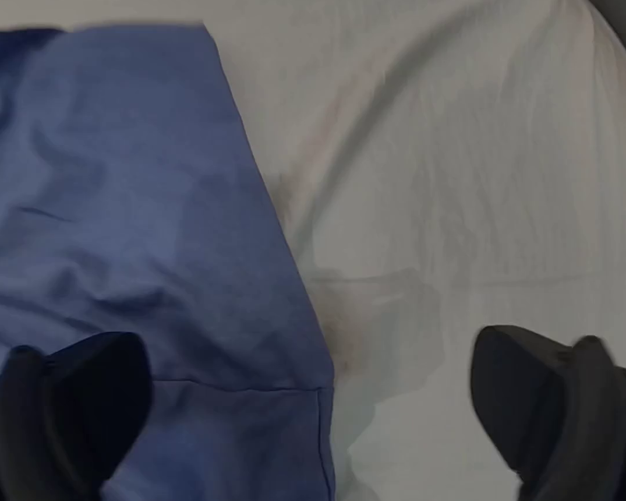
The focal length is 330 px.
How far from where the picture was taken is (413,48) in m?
0.19

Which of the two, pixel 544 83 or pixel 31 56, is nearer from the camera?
pixel 31 56

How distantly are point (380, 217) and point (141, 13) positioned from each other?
0.614 ft

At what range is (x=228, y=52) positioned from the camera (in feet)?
0.51

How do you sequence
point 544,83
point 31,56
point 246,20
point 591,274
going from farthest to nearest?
point 544,83
point 591,274
point 246,20
point 31,56

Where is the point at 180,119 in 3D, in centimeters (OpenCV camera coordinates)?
(-6.0, -5.7, 13.3)

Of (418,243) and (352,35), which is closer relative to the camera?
(418,243)

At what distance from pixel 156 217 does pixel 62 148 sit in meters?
0.06

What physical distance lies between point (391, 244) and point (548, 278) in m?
0.12

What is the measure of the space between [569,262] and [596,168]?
119 mm

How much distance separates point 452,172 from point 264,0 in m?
0.16

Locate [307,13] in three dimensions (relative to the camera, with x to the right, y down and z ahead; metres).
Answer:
(-0.003, -0.153, 0.177)

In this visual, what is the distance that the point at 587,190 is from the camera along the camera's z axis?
21.0cm

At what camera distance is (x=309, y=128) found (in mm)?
157

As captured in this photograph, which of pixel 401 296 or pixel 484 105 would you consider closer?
pixel 401 296

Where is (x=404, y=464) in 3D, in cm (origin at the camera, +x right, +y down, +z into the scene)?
(4.2, 10.1, 13.3)

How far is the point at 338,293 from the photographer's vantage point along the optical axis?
0.466 feet

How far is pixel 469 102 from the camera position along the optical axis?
0.630 feet

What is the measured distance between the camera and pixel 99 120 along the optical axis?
4.87 inches

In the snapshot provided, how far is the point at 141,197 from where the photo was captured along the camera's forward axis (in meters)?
0.17

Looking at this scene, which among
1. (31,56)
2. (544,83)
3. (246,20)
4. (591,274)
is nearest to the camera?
(31,56)

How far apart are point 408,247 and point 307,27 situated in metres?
0.15

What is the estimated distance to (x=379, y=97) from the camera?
172 millimetres
